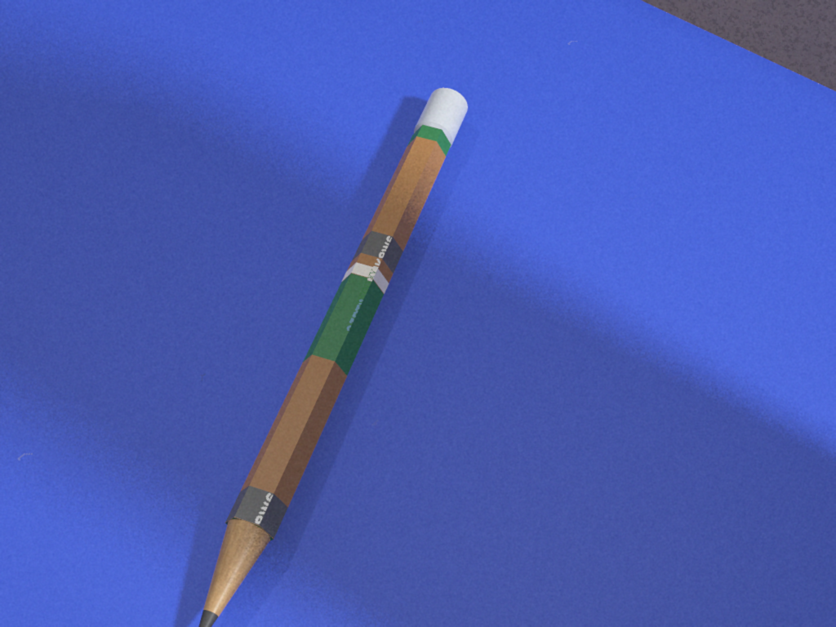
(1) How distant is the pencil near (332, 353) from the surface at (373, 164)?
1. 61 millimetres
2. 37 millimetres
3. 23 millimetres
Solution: 1
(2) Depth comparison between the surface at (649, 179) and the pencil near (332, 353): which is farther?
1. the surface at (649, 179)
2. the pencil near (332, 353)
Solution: 1
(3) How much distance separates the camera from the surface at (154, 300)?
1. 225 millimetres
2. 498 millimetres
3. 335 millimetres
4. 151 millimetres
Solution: 1
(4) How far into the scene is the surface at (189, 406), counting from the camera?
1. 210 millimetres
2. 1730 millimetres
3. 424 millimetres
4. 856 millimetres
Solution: 1
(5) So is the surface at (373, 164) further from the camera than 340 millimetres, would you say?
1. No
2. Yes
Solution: 1
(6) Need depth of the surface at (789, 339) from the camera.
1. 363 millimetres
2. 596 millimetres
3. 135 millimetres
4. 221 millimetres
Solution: 4
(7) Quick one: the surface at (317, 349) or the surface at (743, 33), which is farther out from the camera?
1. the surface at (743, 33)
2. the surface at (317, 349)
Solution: 1
